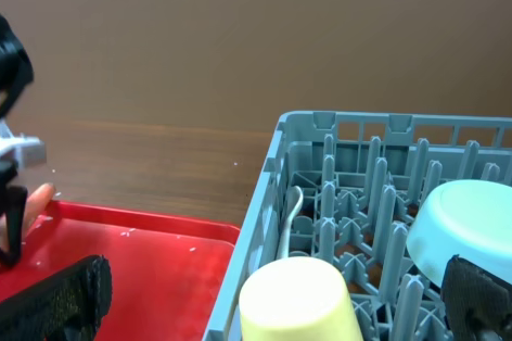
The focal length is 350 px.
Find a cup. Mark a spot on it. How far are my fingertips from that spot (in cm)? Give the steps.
Where the fingertips would meet: pixel (274, 273), depth ≈ 9.5 cm
Cup: pixel (294, 301), depth ≈ 17.1 cm
Forward = object depth − fingertip depth = 17.1 − 9.5 = 7.6 cm
Right of the fingertips ≈ 1.0 cm
Down from the fingertips ≈ 4.2 cm
Distance = √(forward² + right² + down²) = √(7.6² + 1.0² + 4.2²) = 8.7 cm
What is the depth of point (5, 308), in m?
0.06
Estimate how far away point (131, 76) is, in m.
0.66
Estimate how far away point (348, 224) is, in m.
0.36
